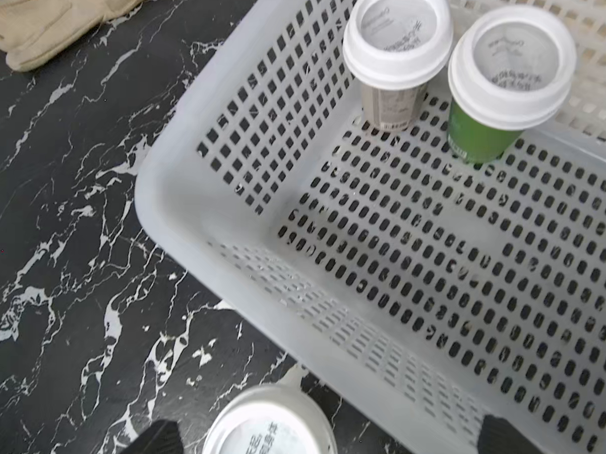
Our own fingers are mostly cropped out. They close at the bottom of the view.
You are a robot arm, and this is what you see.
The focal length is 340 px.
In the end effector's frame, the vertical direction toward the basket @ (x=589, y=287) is down.
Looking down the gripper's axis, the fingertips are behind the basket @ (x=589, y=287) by 13.8 cm.
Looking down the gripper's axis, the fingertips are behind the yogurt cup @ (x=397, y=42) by 19.4 cm.
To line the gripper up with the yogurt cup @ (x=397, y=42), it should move 4.2 cm right and 9.8 cm up.
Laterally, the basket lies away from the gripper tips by 18.0 cm right.
